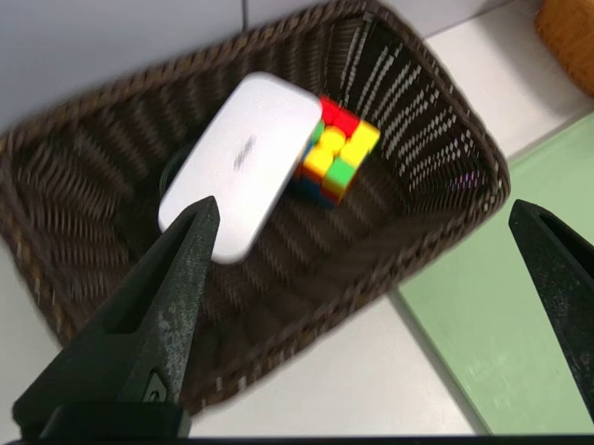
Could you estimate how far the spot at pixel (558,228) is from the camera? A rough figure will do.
10 centimeters, roughly.
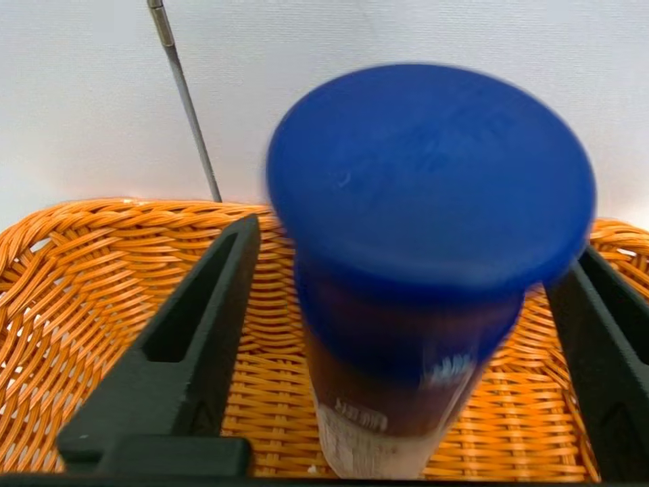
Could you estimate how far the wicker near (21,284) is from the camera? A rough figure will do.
19 centimeters, roughly.
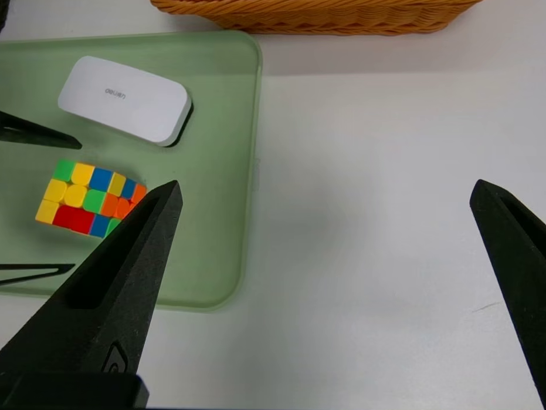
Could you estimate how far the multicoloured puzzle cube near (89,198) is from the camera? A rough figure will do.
31 centimeters, roughly.
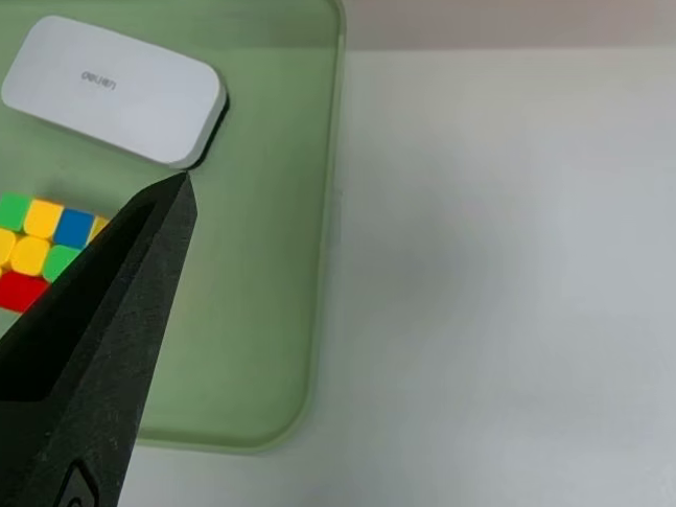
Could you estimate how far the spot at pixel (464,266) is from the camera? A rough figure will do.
35 centimeters, roughly.
